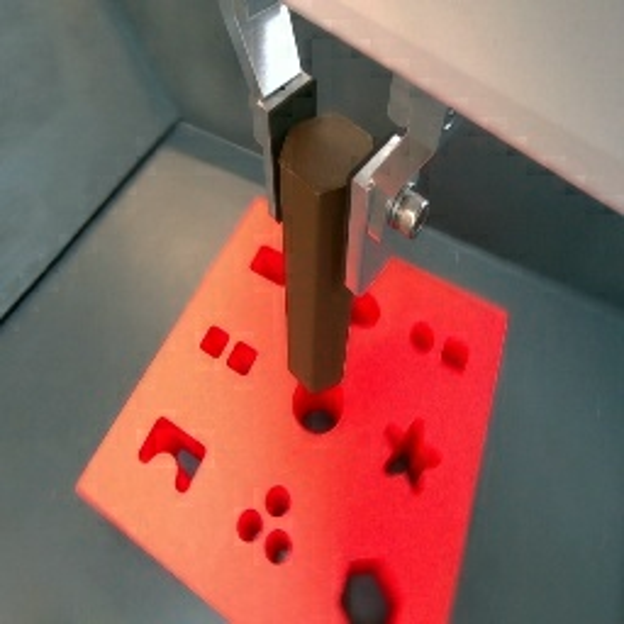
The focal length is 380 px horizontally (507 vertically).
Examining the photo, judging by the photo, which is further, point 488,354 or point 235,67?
point 235,67

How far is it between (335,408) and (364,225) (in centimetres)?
19.0

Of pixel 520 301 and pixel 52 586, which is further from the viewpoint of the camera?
pixel 520 301

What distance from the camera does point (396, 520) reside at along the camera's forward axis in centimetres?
23.4

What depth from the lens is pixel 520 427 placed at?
30.8 centimetres

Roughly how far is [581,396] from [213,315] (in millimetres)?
312

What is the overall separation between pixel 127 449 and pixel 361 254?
0.694 feet

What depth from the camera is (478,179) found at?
1.132 feet

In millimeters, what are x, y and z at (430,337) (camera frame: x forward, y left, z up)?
(293, -96, -15)

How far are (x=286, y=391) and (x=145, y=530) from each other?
4.40 inches

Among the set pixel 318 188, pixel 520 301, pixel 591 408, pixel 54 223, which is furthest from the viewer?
pixel 54 223

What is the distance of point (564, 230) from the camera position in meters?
0.336

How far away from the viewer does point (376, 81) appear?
0.346m

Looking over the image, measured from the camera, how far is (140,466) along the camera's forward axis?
0.252 m

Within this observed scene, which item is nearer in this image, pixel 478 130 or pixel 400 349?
pixel 400 349

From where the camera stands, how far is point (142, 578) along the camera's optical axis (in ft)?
0.878

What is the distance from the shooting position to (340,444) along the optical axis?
0.837 ft

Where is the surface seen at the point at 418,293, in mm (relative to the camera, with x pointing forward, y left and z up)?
(306, -91, 11)

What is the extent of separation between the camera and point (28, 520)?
287 millimetres

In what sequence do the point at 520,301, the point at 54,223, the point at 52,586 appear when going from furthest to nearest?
the point at 54,223 → the point at 520,301 → the point at 52,586

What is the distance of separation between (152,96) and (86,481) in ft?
1.218

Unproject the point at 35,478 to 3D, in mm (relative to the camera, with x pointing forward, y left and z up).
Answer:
(300, 215, -100)
